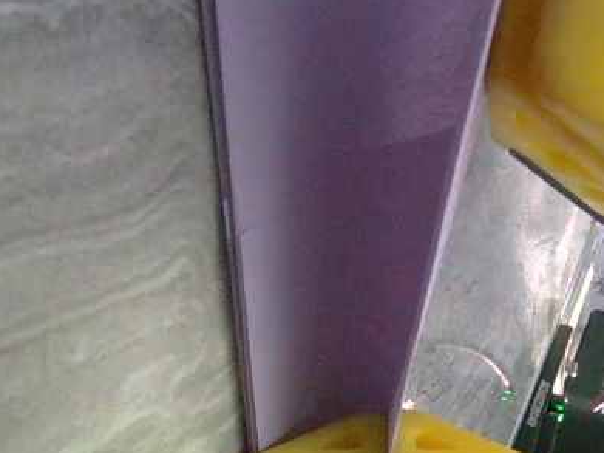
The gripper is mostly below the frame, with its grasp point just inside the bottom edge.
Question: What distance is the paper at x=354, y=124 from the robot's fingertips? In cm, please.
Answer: about 5.2 centimetres

